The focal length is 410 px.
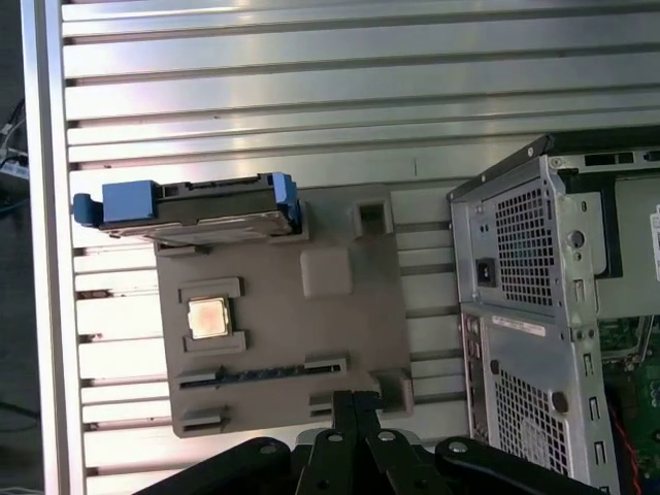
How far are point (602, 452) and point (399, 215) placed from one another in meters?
0.235

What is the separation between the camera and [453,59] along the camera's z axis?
0.390 m

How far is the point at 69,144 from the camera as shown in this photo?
380mm

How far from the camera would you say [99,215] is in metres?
0.221

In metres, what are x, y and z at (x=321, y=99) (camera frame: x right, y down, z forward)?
(-0.007, -0.145, 0.383)

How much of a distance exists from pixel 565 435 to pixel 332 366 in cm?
18.0

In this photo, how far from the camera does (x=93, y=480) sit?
0.366 m

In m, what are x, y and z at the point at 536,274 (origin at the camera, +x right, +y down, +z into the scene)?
(0.134, 0.014, 0.261)

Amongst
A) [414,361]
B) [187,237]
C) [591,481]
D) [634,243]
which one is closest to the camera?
[591,481]

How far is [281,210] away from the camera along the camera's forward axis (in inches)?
8.96

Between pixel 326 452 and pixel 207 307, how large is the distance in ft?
0.891

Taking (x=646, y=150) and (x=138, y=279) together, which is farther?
(x=138, y=279)

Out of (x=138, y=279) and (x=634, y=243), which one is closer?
(x=634, y=243)

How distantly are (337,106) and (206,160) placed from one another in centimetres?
13.2

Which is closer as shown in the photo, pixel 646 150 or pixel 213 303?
pixel 646 150

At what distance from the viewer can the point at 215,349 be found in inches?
14.04

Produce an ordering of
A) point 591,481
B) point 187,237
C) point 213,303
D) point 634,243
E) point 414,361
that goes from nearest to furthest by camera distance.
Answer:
1. point 591,481
2. point 634,243
3. point 187,237
4. point 213,303
5. point 414,361

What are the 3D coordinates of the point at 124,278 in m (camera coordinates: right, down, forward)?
(-0.187, 0.023, 0.373)

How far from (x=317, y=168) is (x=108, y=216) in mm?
205

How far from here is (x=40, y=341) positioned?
36.8cm

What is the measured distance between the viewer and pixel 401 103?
1.265ft

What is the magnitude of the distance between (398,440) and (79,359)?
1.181 feet

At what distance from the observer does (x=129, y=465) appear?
36.8 cm
